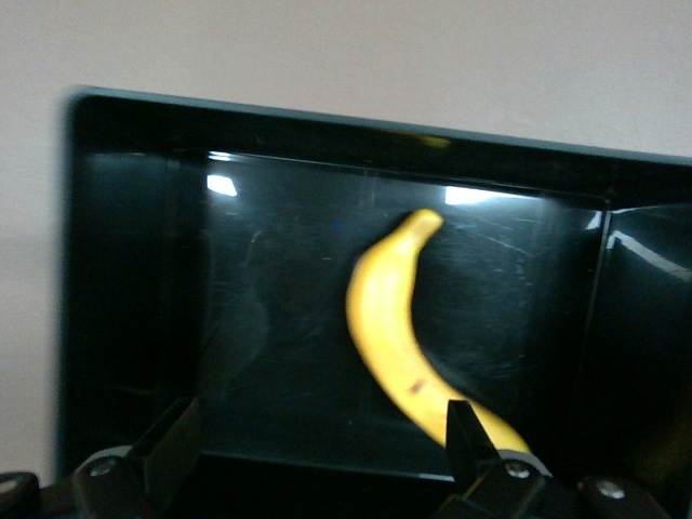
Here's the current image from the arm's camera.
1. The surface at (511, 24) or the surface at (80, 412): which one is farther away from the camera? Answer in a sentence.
Between the surface at (511, 24) and the surface at (80, 412), the object deeper in the scene is the surface at (511, 24).
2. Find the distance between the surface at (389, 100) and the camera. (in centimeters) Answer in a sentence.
From the lens, the surface at (389, 100) is about 27.6 cm away.
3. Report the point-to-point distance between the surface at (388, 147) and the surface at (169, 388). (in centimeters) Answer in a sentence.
In the real scene, the surface at (388, 147) and the surface at (169, 388) are separated by 22.9 cm, point to point.
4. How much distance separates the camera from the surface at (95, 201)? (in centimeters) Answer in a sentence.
The range from the camera to the surface at (95, 201) is 21.2 cm.
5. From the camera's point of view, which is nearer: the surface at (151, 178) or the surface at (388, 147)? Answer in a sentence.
Checking the surface at (151, 178) against the surface at (388, 147), the one with less depth is the surface at (388, 147).
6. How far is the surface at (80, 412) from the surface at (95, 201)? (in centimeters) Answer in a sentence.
The real-world distance between the surface at (80, 412) and the surface at (95, 201) is approximately 11.0 cm.
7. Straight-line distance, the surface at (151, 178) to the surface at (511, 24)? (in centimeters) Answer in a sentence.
distance from the surface at (151, 178) to the surface at (511, 24) is roughly 25.1 cm
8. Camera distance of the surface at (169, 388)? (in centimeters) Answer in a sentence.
The z-distance from the camera to the surface at (169, 388) is 30.2 cm.
